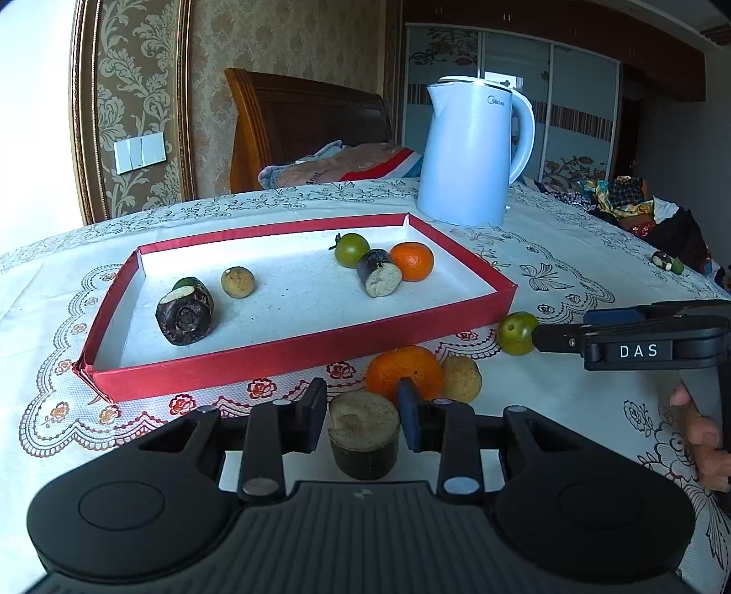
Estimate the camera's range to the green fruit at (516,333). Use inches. That's 9.0 in.
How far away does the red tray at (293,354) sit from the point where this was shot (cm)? Maybe 20.3 cm.
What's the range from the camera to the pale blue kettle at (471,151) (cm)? Roughly 44.9 cm.
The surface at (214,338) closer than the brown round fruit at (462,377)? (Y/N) N
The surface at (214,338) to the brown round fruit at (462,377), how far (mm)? About 175 mm apart.
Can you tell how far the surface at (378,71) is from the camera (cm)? Somewhere near 232.4 cm.
